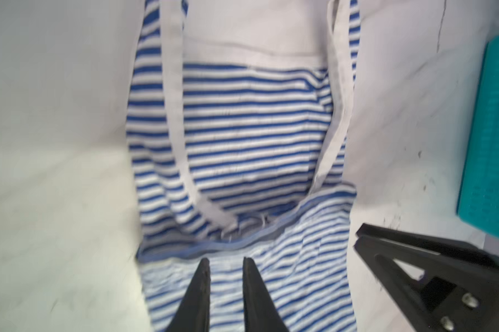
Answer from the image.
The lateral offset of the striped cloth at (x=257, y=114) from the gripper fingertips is 2.8 centimetres to the right.
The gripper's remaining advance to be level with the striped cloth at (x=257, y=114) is 10.7 centimetres.
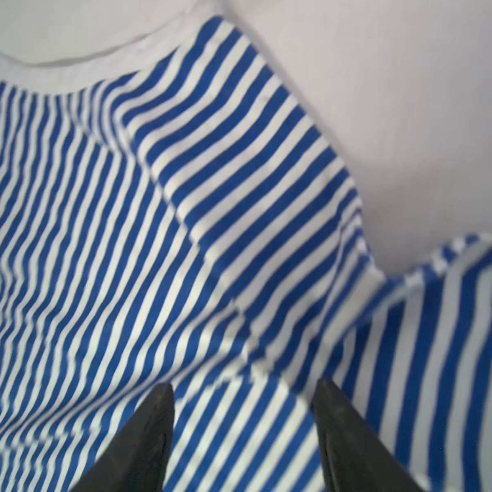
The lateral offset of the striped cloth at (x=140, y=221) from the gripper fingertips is 4.7 centimetres to the left.
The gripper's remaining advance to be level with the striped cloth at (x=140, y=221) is 6.3 centimetres.
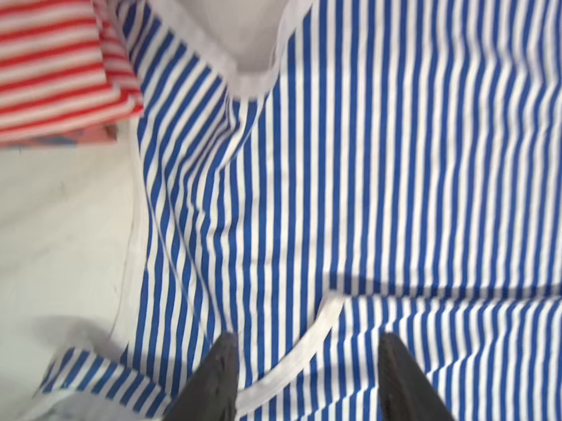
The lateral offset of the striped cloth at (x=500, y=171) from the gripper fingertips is 12.4 centimetres to the right.
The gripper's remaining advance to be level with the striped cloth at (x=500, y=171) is 12.9 centimetres.
